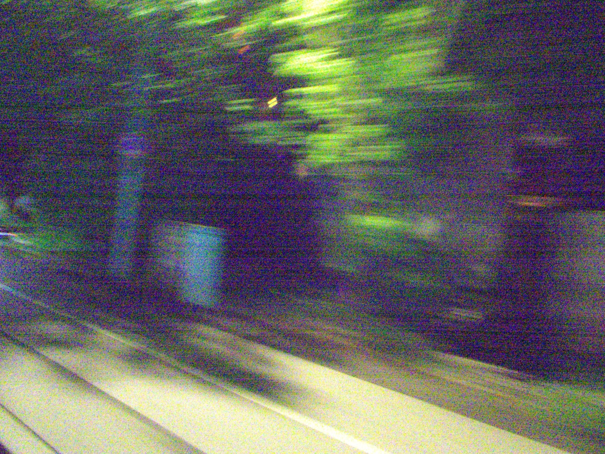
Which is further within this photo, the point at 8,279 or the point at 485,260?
the point at 485,260

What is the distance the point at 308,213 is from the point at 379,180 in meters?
8.76

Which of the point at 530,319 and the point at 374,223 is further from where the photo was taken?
the point at 530,319

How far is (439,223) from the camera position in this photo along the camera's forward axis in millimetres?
14153

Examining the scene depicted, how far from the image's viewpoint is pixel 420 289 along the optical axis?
5150 millimetres

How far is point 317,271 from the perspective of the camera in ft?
40.6

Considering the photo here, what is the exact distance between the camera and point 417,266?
206 inches

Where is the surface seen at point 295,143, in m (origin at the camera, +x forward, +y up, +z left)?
(6.13, 1.31, 0.11)

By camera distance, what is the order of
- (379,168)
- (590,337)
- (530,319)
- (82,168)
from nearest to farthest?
(590,337) → (379,168) → (530,319) → (82,168)

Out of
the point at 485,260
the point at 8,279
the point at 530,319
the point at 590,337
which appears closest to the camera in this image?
the point at 590,337

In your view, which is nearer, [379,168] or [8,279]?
[379,168]

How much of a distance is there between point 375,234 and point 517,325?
3.68 meters

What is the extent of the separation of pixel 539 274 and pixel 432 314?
9.01ft

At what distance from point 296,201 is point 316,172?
244 inches

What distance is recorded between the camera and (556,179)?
14439 millimetres

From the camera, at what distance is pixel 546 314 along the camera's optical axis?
6.55 meters

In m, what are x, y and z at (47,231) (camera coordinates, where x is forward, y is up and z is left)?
(7.77, -0.10, 5.28)

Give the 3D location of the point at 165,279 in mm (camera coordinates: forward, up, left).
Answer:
(5599, -764, 2065)

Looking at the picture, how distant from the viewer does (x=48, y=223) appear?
7981 millimetres

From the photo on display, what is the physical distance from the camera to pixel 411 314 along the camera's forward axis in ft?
19.0

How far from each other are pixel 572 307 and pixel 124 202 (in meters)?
8.78

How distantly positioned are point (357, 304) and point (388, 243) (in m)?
0.95

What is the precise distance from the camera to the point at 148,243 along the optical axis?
7.62 m
